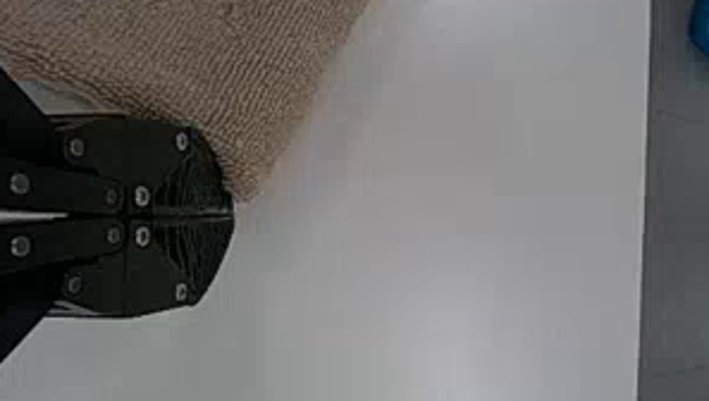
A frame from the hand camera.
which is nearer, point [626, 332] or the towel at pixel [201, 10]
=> the towel at pixel [201, 10]
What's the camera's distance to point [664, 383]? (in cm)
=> 159.4 centimeters
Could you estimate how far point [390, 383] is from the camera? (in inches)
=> 10.4 inches
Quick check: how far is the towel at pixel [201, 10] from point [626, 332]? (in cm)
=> 32.1 centimeters
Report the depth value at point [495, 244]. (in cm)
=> 29.4 centimeters
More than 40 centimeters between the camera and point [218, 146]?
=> no
